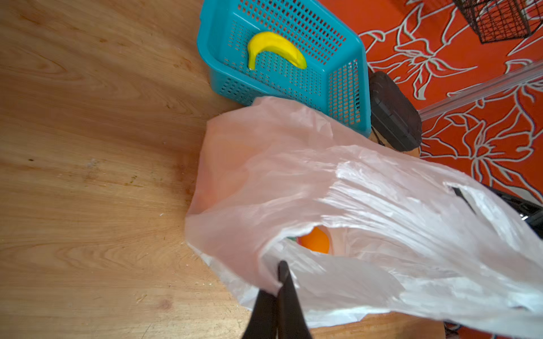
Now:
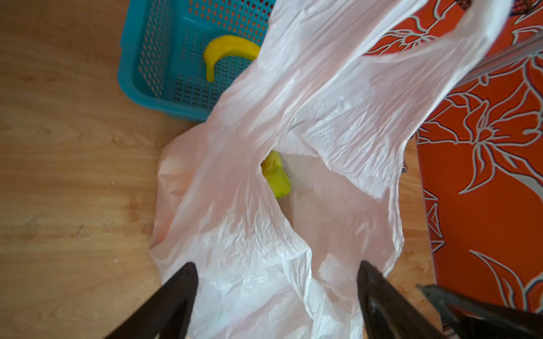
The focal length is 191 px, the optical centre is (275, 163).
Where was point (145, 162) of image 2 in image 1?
[193, 129]
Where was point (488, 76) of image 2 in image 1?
[484, 100]
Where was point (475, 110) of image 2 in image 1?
[473, 128]
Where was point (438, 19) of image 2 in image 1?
[444, 44]
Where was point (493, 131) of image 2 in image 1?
[489, 148]
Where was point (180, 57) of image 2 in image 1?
[227, 44]
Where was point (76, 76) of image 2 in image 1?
[141, 45]
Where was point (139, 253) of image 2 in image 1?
[182, 211]
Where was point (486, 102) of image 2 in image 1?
[483, 122]
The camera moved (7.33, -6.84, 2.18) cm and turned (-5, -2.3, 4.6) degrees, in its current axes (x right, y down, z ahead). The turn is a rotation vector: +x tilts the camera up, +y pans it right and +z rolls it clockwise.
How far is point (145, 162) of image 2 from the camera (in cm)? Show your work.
In image 1: (193, 129)
Lens distortion: small
With the camera's turn undone = (193, 129) rotated by (5, 2.3, -4.6) degrees = (197, 119)
Parallax in x = 197 - 145 = 52 px
Pixels from centre = 197 - 275 = -78 px
Depth = (focal length * move right - pixels from centre * move ahead) / parallax = (191 * 7.33 - (-78) * 2.18) / 52 = (1400.03 - (-170.04)) / 52 = 1570.07 / 52 = 30.2 cm
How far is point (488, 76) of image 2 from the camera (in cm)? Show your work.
In image 1: (484, 100)
Lens distortion: small, but non-square pixels can throw off triangulation
Estimated depth ~ 59.1 cm
